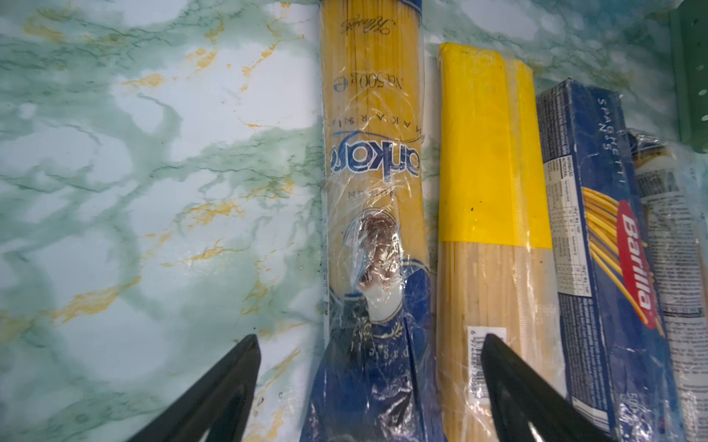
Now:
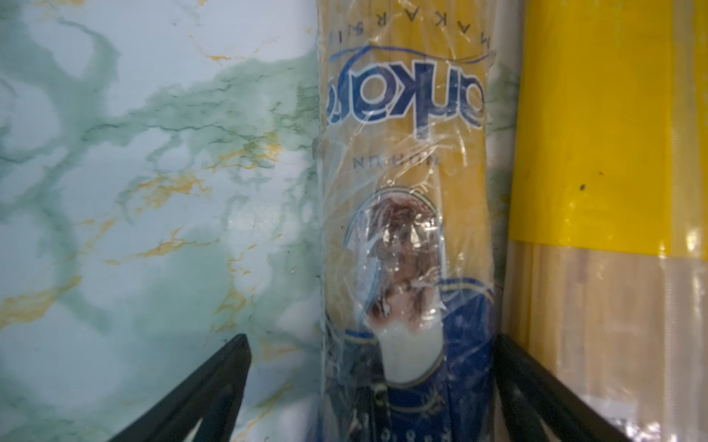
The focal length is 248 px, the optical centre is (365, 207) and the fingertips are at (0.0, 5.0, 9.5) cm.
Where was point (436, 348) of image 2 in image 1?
[398, 299]
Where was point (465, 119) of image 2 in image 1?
[409, 171]
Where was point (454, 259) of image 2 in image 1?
[406, 249]
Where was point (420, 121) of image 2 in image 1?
[386, 172]
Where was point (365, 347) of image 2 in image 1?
[357, 302]
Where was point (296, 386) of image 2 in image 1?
[302, 351]
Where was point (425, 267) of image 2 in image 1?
[391, 253]
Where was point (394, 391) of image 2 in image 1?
[375, 326]
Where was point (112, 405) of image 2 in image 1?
[160, 376]
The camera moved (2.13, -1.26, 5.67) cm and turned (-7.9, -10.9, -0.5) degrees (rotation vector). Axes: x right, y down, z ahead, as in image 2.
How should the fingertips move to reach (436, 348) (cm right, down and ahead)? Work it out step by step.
Match in image 1: (398, 299)
Lens distortion: small
Without the rotation = (398, 299) rotated by (7.9, 10.9, 0.5) degrees = (445, 265)
Shift in y = 265 - 348 = -83 px
Pixels from centre = 265 - 207 = 58 px
Depth = (focal length * move down - pixels from centre * move ahead) / shift = (248 * (-1.26) - 58 * 5.67) / (-83) = (-312.48 - 328.86) / (-83) = -641.34 / (-83) = 7.7 cm
Right of the camera ≈ 2.2 cm
Down from the camera ≈ 4.1 cm
From the fingertips = (right, down, depth) - fingertips = (2.2, 4.1, 7.7) - (0.0, 5.0, 9.5) = (2.2, -0.9, -1.8) cm
Would the fingertips close on that exact spot? maybe
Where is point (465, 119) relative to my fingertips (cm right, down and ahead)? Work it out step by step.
Match in image 1: (409, 171)
Lens distortion: small, but non-square pixels can throw off triangulation
Depth ≈ 8.3 cm
Right of the camera = (x - centre x) * depth / focal length = (465 - 365) * 8.3 / 248 = 3.3 cm
Down from the camera = (y - centre y) * depth / focal length = (119 - 207) * 8.3 / 248 = -2.9 cm
From the fingertips = (right, down, depth) - fingertips = (3.3, -2.9, 8.3) - (0.0, 5.0, 9.5) = (3.3, -7.9, -1.2) cm
Would the fingertips close on that exact spot? no
